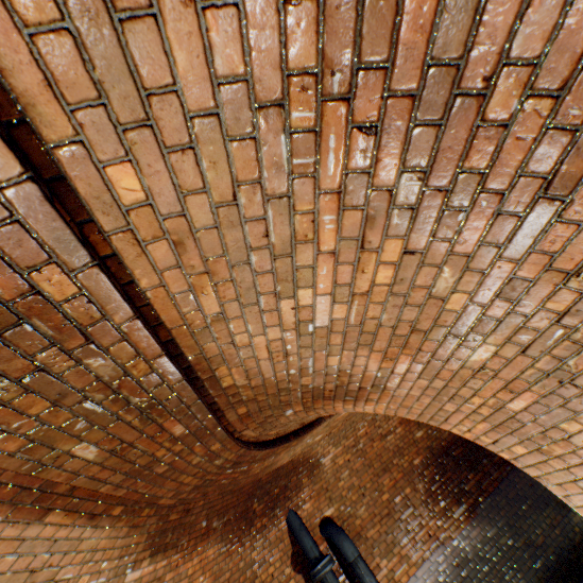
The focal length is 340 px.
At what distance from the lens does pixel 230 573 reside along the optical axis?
185 inches

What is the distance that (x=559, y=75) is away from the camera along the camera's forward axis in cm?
90

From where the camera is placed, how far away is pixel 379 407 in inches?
120

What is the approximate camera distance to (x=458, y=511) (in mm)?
6365

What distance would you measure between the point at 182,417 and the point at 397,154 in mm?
1878

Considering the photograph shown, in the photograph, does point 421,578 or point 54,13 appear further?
point 421,578

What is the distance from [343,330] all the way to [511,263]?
918 mm

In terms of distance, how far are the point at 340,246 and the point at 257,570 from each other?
5.74 meters

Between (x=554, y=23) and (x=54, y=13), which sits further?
(x=554, y=23)

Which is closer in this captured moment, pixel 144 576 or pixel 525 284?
pixel 525 284

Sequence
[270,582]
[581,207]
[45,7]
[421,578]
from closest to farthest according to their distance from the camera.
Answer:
[45,7] → [581,207] → [270,582] → [421,578]

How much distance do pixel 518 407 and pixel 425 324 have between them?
97 centimetres

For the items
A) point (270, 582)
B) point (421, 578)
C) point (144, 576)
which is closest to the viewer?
point (144, 576)

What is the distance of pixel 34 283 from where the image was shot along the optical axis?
3.25ft

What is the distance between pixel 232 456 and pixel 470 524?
18.6 ft

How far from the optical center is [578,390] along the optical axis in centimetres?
181

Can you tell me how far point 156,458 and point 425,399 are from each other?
2.02 m

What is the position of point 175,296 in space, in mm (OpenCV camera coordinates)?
(-509, 25, 1488)

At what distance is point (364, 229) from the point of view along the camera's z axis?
1376 mm

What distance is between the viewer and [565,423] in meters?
2.04

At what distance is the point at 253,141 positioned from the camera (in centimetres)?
104

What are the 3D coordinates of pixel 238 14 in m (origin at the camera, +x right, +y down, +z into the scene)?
(-0.12, -0.64, 0.80)

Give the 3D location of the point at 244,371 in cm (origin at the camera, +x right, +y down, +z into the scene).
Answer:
(-31, 54, 226)
